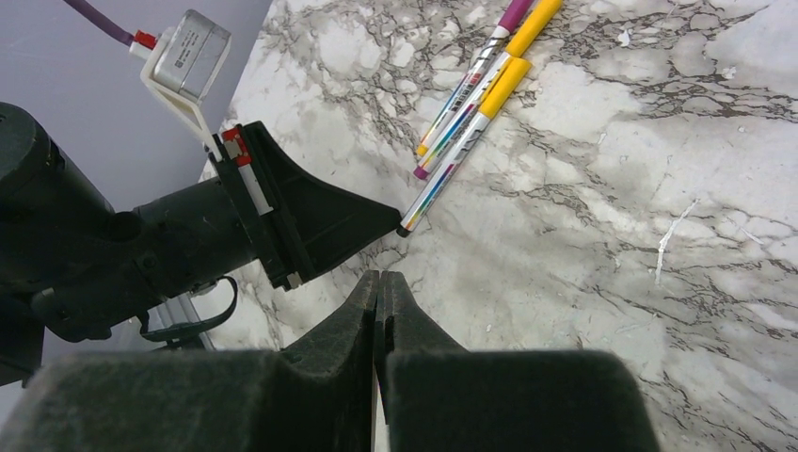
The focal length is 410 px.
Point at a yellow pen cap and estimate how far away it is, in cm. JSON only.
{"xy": [500, 89], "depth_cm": 25.7}
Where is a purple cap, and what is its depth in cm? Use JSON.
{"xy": [508, 24], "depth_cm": 26.5}
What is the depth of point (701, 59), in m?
0.196
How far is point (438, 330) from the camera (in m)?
0.091
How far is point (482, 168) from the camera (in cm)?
26.6
